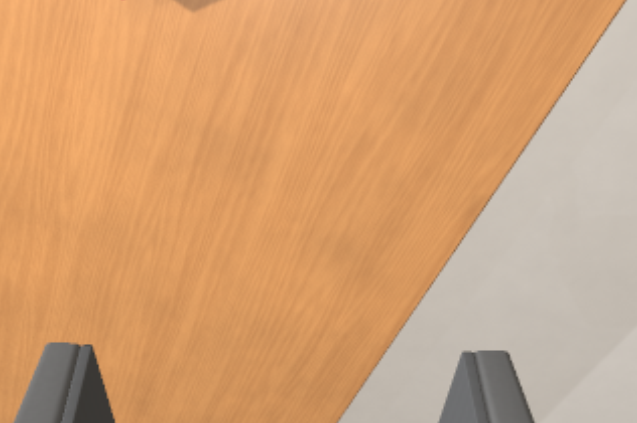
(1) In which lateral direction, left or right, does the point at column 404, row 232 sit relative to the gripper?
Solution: Right.
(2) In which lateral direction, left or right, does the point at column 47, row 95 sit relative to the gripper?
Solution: Left.
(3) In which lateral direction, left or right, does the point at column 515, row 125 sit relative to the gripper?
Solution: Right.
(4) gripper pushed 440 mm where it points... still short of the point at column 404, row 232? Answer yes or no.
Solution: No.
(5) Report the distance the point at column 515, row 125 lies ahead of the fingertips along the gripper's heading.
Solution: Approximately 28.0 cm.
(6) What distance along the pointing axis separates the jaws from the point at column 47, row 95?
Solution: Approximately 30.4 cm.
